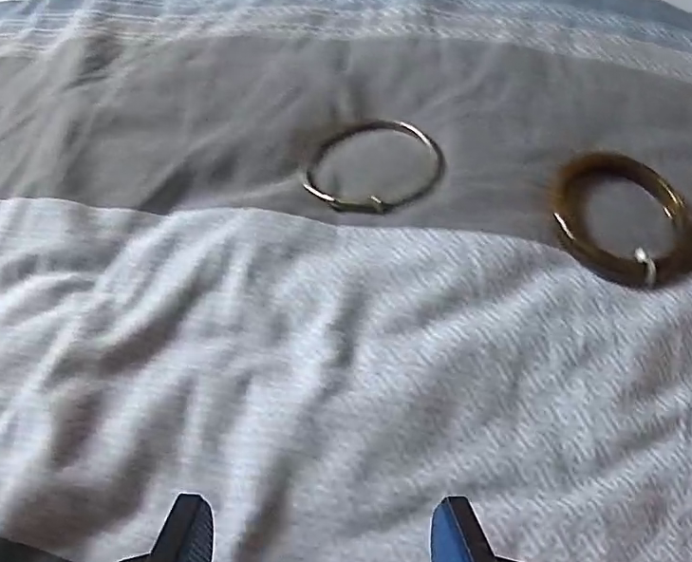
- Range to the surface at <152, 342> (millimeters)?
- roughly 249 millimeters
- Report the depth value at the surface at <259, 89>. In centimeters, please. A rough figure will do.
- roughly 34 centimeters
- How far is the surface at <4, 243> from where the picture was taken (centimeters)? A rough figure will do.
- roughly 29 centimeters
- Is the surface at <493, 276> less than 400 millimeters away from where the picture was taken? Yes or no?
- yes
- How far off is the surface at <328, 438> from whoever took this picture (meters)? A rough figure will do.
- roughly 0.22 meters
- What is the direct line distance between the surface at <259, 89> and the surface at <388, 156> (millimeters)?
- roughly 98 millimeters
